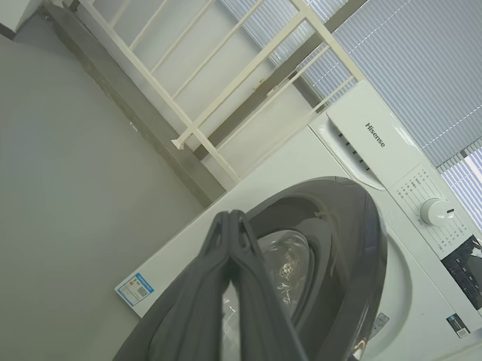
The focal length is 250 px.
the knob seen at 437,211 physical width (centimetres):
6.3
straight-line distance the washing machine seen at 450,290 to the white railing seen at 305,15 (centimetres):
100.8
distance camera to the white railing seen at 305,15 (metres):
0.964
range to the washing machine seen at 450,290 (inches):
18.8
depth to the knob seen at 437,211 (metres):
0.442
